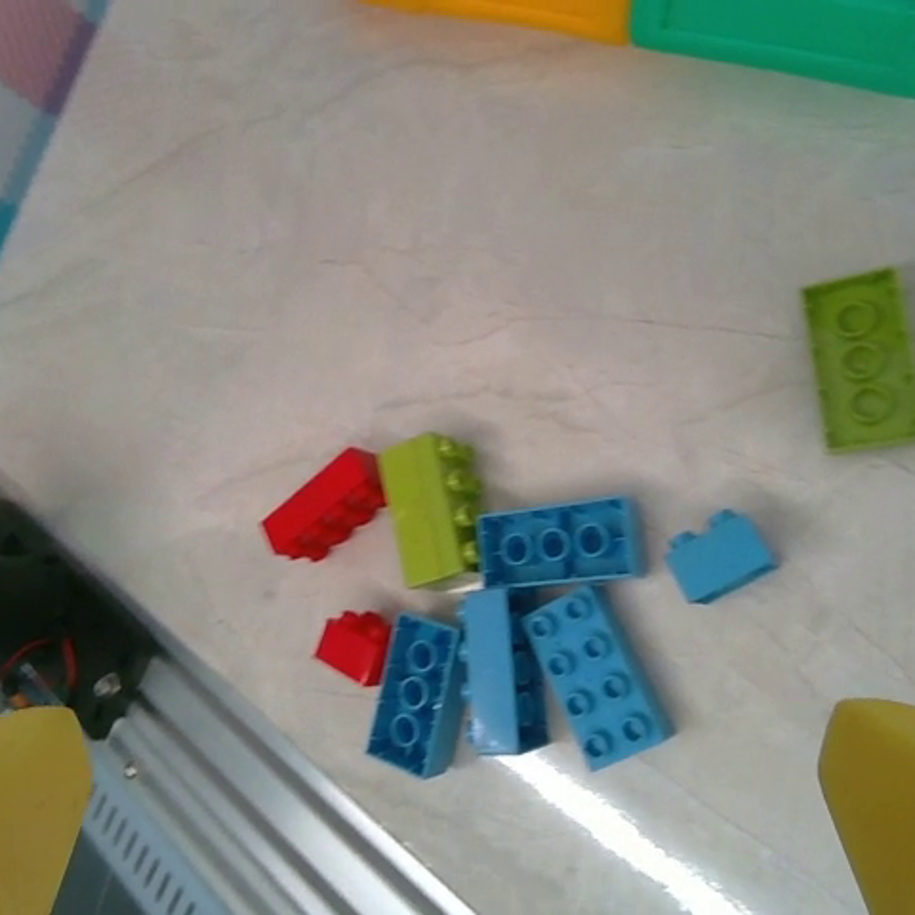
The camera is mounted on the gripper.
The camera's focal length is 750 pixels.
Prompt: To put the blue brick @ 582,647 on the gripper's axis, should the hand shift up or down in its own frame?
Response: Down

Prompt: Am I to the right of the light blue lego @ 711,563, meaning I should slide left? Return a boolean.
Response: False

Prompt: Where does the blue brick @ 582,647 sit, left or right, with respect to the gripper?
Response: Right

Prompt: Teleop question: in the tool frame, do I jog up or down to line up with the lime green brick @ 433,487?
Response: Down

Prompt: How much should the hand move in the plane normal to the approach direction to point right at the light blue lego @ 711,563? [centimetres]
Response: Right by 9.3 centimetres; down by 7.5 centimetres

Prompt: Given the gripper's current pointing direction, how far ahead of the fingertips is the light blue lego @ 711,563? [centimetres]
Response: Approximately 15.0 centimetres

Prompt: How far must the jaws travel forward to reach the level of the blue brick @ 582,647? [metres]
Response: Approximately 0.157 metres

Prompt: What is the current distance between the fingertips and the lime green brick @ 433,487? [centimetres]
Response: Approximately 23.0 centimetres

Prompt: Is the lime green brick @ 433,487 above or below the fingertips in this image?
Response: Above

